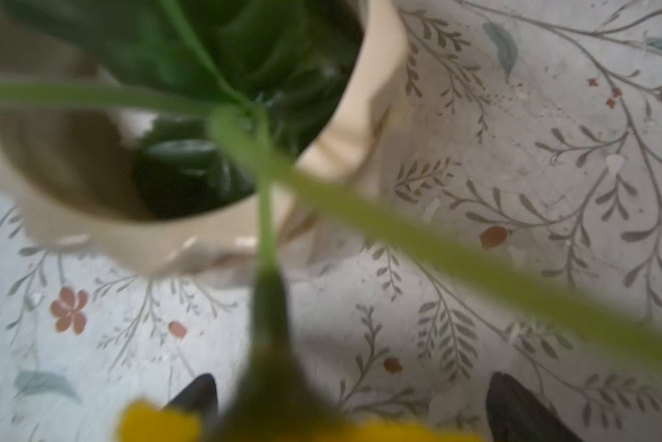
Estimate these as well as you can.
How far away is the white sunflower pot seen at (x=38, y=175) from the hand's fingertips?
=> It's 9.5cm.
